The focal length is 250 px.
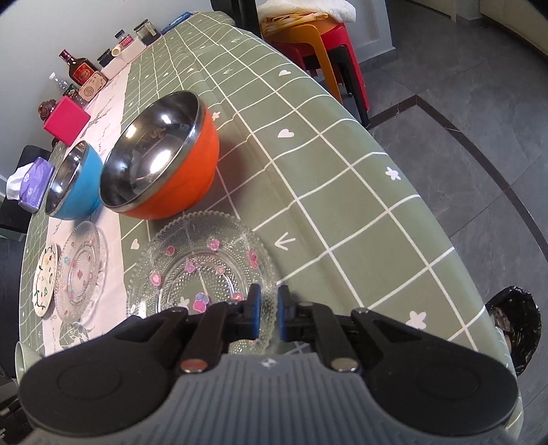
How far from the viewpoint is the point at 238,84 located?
0.970 feet

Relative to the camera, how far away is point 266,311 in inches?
6.21

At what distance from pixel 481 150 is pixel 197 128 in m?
1.20

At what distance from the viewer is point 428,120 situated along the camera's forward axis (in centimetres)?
95.4

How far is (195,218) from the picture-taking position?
0.22 metres

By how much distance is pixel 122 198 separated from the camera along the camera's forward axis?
21.2 cm

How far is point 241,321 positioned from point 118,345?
0.153 feet

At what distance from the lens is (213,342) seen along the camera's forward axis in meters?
0.07

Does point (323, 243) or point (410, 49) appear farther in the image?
point (410, 49)

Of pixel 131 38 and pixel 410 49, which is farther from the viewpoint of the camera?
pixel 410 49

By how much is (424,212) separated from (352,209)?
0.05 m

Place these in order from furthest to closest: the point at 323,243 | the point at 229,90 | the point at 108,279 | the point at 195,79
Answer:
the point at 195,79 → the point at 229,90 → the point at 108,279 → the point at 323,243

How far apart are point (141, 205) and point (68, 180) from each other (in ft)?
0.94

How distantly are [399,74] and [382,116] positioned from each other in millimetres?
375

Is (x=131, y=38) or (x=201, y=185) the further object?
(x=131, y=38)

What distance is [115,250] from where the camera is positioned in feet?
0.89

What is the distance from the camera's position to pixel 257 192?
8.44 inches

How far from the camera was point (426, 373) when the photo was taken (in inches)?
1.83

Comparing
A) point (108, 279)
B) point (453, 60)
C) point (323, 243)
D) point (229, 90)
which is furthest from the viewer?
point (453, 60)

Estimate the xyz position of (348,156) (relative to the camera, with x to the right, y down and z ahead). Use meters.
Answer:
(0.062, -0.059, 0.193)

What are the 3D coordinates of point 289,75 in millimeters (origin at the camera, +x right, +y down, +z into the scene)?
(23, -183, 263)

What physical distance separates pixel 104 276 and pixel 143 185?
5.22 inches

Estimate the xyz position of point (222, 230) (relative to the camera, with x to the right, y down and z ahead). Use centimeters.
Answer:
(-3.9, 0.0, 21.0)
